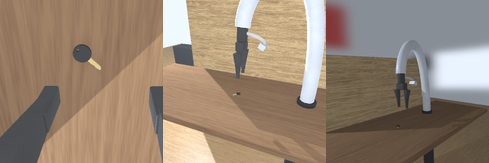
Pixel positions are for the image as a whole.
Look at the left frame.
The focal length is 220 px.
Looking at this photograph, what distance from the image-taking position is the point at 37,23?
268 millimetres

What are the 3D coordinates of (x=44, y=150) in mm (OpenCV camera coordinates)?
(-58, 111, 377)

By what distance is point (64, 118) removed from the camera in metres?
0.338

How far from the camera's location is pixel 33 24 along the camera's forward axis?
10.63 inches

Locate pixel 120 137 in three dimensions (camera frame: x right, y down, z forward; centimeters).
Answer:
(6.0, 8.6, 34.6)

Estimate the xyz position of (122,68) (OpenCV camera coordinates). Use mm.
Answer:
(53, -16, 285)

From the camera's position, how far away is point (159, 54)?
0.883ft

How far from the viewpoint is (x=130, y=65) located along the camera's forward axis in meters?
0.281

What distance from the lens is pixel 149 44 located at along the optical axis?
0.264 meters

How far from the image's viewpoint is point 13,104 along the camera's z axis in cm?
33.5

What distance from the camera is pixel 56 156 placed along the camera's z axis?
1.253ft

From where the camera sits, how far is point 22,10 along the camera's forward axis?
0.263 metres
